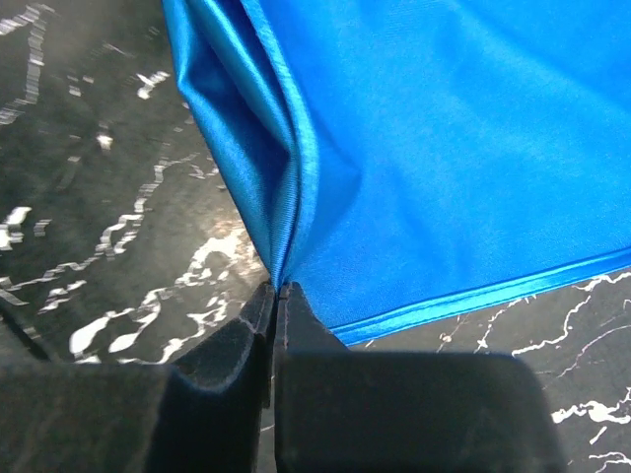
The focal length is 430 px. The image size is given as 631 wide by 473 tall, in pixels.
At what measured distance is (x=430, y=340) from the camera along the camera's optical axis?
21.1cm

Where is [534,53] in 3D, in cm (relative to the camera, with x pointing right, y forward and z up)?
(9.3, 18.5, 7.8)

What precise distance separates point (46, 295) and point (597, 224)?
0.874ft

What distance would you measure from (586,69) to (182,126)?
0.179m

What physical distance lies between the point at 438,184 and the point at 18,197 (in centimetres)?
19.9

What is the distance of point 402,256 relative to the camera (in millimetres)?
197

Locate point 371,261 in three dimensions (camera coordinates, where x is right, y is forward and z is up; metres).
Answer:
(0.025, 0.194, -0.011)

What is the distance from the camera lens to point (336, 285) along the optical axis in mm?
194

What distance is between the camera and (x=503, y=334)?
211 mm

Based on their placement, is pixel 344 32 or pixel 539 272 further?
pixel 539 272

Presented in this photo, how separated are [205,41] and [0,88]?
0.337ft

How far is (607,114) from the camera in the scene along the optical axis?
19.0cm

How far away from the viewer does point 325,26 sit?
0.180 m

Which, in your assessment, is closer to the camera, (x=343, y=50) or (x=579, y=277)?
(x=343, y=50)

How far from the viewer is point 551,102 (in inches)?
7.40

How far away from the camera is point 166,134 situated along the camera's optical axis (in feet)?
0.641

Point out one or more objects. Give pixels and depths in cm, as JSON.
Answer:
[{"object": "napkin", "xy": [492, 148], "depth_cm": 19.1}]
